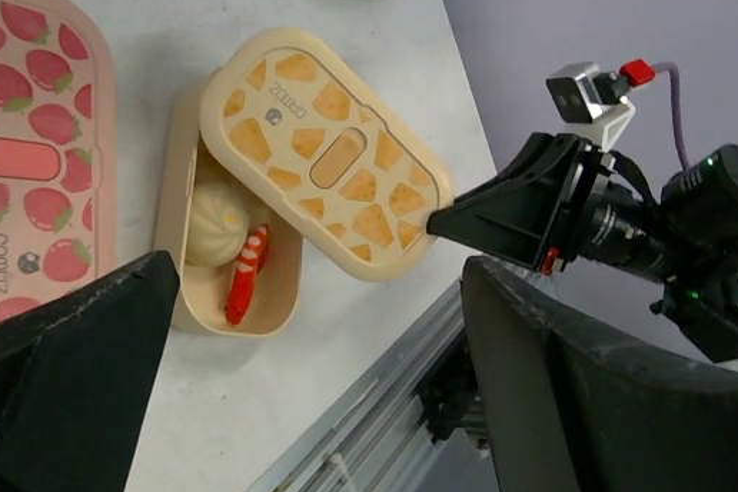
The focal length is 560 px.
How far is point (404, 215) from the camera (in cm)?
39.1
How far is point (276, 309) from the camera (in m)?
0.41
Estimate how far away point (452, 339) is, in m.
0.64
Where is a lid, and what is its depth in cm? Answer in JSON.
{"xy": [291, 119], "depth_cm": 35.9}
